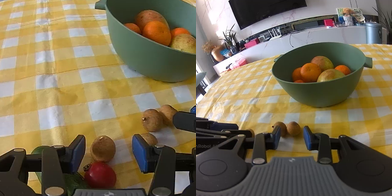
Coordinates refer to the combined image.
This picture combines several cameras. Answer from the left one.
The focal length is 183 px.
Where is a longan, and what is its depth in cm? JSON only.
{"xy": [102, 148], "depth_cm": 16.8}
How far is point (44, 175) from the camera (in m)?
0.071
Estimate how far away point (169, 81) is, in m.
0.252
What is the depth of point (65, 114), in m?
0.210
